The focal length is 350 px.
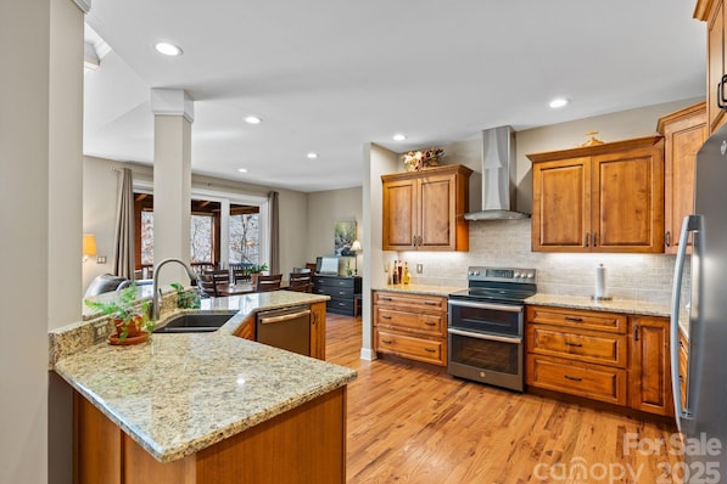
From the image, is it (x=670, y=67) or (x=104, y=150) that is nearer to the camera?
(x=670, y=67)

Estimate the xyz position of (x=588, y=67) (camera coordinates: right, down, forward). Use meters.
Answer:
(1.56, -1.21, 2.46)

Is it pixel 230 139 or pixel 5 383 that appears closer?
pixel 5 383

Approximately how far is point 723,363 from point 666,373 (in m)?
2.25

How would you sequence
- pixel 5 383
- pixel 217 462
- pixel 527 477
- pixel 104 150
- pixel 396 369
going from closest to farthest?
pixel 217 462 → pixel 5 383 → pixel 527 477 → pixel 396 369 → pixel 104 150

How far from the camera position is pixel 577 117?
11.2 feet

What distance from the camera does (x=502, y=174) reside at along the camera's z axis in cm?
366

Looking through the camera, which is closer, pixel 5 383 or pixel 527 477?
pixel 5 383

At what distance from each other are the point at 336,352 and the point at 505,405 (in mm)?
2190

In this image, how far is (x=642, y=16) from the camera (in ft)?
6.29

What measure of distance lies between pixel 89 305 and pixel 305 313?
150cm

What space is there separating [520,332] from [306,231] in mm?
6018

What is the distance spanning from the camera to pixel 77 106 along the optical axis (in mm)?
1574

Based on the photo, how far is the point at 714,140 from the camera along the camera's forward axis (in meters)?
1.08

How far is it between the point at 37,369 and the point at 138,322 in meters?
0.44

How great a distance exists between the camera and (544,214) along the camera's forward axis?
3374 millimetres

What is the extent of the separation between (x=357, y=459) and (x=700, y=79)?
3671 millimetres

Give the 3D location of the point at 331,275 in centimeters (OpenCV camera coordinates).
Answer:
(-67, 70, 731)

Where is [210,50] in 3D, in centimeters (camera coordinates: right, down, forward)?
(-99, -123, 224)

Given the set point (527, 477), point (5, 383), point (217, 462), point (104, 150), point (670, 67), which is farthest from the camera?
point (104, 150)

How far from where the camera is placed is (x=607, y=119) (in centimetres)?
334

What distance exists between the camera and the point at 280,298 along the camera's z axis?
10.0 ft

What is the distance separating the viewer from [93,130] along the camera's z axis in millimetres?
3906
